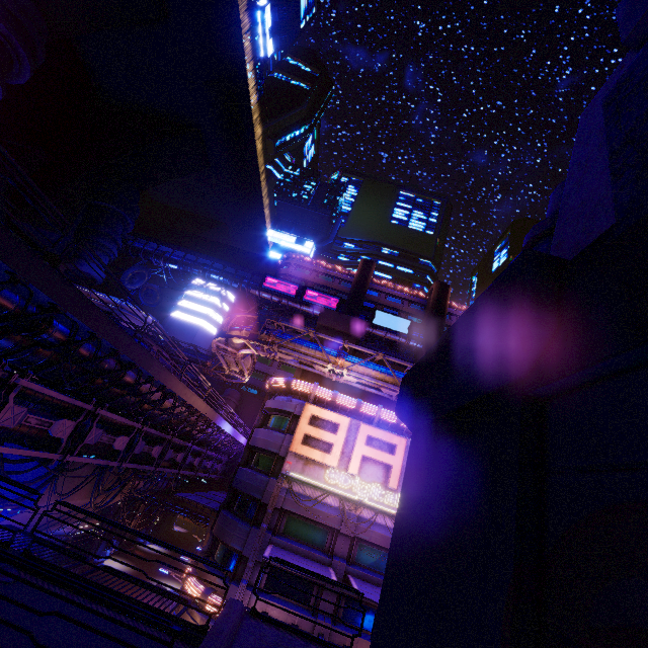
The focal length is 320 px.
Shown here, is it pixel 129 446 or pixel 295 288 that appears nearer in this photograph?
pixel 129 446

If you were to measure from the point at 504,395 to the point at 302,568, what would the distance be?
27.0 ft

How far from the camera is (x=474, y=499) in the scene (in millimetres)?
2844

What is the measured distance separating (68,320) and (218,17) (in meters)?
61.2

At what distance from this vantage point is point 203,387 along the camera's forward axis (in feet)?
168

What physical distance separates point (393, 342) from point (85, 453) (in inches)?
2054

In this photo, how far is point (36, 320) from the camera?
9445mm

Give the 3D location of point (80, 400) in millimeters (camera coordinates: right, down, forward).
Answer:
(-11256, 3534, 14977)

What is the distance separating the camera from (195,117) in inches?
2379

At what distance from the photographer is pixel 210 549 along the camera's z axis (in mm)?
22688

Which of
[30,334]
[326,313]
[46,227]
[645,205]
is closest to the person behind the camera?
[645,205]

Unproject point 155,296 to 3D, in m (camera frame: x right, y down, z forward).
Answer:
(-26.88, -4.44, 51.66)

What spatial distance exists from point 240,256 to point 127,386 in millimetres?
62210

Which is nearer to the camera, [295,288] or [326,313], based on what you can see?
[326,313]

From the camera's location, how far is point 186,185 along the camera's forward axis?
7706 cm

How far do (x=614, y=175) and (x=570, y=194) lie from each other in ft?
11.9

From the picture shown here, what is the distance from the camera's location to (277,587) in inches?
790

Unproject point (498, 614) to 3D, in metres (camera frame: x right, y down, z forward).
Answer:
(1.14, 1.89, 2.11)

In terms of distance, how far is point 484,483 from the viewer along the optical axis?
2770mm

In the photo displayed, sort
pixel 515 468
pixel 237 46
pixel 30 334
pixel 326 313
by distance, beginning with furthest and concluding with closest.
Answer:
pixel 237 46 → pixel 326 313 → pixel 30 334 → pixel 515 468

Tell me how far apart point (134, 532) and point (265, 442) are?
15.8 metres

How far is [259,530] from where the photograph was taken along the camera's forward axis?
20.5m

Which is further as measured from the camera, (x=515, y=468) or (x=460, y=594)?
(x=460, y=594)
